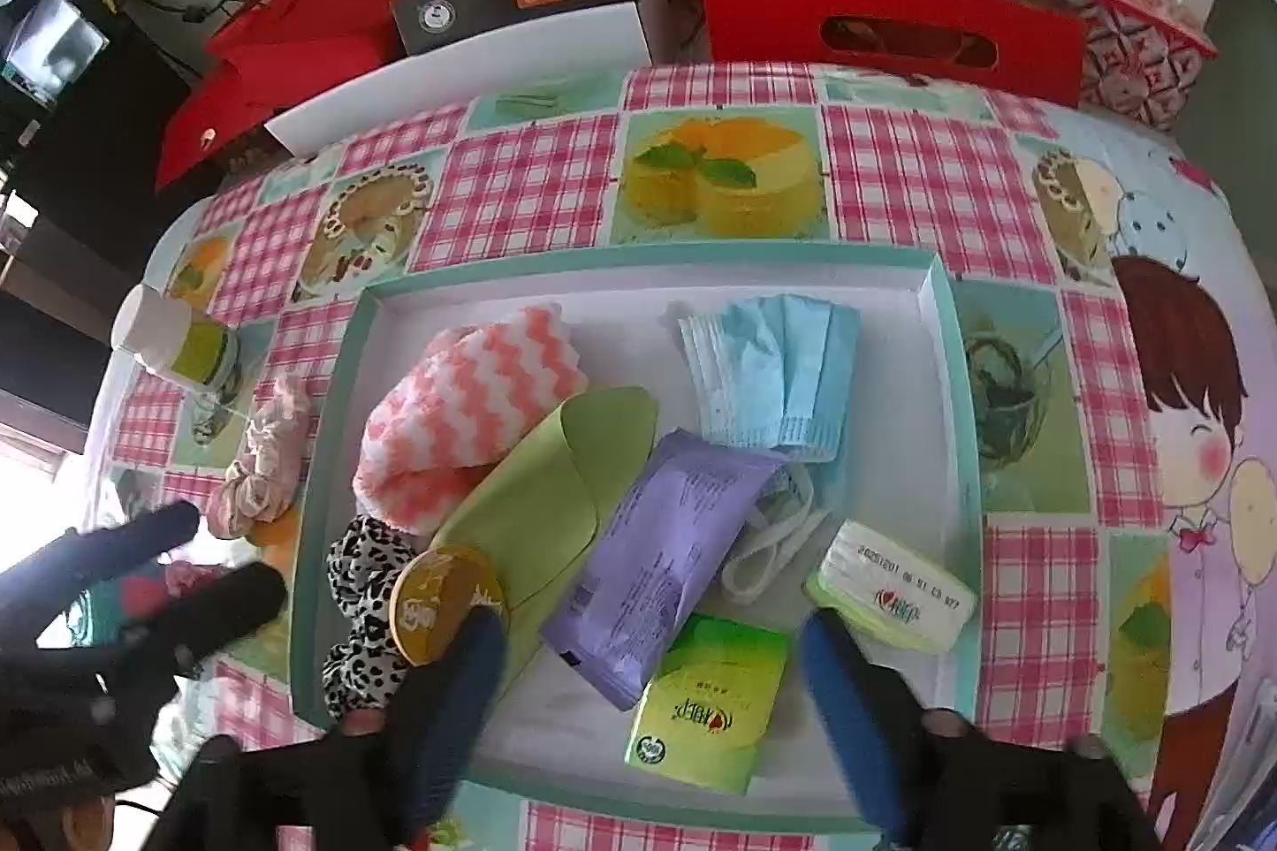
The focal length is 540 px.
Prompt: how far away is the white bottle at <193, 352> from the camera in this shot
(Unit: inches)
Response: 11.0in

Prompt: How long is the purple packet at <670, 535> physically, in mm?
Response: 98mm

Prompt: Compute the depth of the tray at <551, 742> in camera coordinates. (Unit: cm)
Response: 20.7cm

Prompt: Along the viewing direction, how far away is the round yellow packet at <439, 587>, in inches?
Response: 7.6in

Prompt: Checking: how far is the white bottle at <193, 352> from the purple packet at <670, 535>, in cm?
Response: 36.0cm

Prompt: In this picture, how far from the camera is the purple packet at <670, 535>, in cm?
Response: 18.9cm

